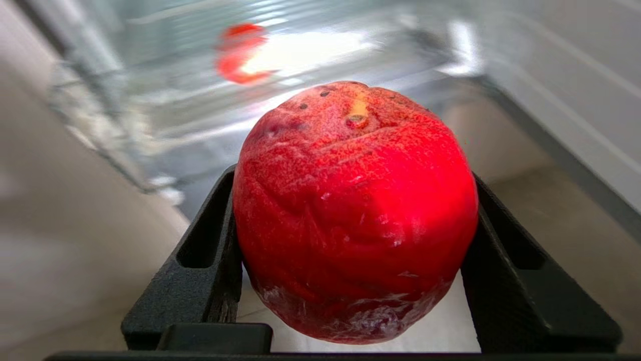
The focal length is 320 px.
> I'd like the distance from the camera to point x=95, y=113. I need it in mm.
352 mm
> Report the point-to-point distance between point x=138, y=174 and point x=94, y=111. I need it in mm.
82 mm
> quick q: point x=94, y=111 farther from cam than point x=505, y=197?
nope
